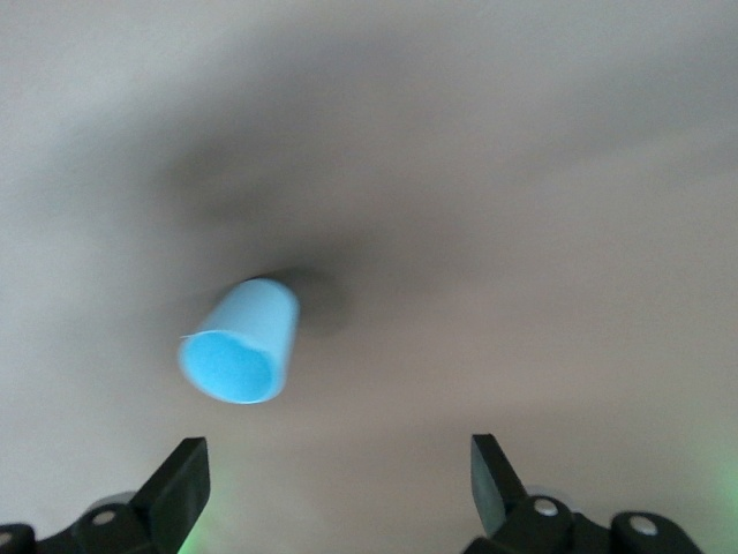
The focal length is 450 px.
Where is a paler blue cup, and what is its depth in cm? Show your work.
Location: (234, 358)
Endpoints: (225, 401), (249, 281)
Apparent span = sqrt((249 - 225)^2 + (401 - 281)^2) = 122 px
Physical span ≈ 10.0 cm
Distance from the camera = focal length * physical span / apparent span = 450 * 10.0 / 122 = 36.9 cm
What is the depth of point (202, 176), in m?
0.348
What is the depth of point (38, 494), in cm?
69.3
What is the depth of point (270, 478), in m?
0.574
